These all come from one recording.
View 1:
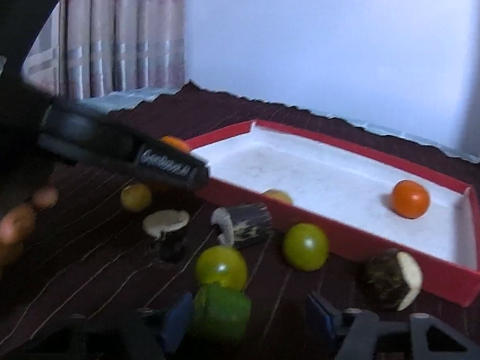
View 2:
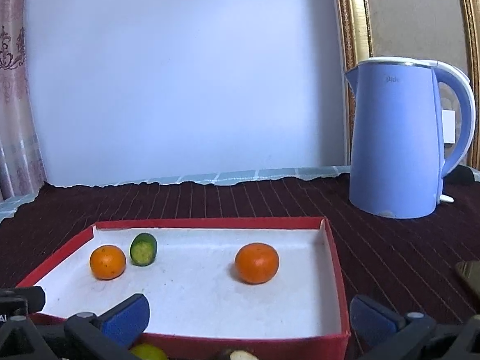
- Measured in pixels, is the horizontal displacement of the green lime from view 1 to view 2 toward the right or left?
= left
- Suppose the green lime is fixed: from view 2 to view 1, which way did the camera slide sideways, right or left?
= left
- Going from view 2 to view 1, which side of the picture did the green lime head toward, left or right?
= right
